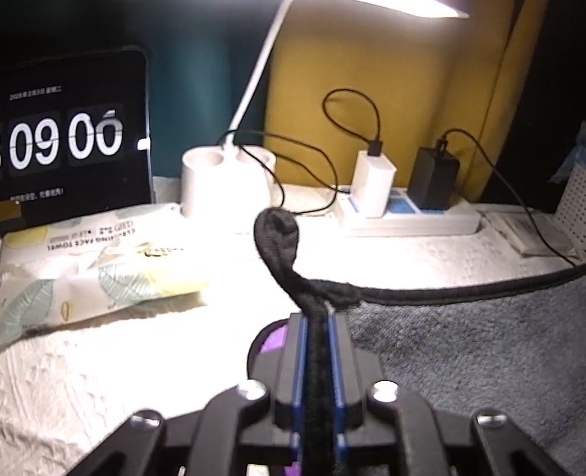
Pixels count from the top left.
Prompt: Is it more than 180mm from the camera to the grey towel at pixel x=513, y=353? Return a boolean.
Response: False

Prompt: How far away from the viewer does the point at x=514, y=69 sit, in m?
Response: Around 0.312m.

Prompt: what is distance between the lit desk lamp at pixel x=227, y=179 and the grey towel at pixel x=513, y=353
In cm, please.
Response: Around 26.9cm.

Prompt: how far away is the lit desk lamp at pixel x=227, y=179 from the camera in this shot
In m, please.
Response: Around 0.314m.

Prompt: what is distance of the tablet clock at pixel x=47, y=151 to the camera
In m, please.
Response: Around 0.267m.

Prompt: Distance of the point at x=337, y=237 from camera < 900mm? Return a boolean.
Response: True

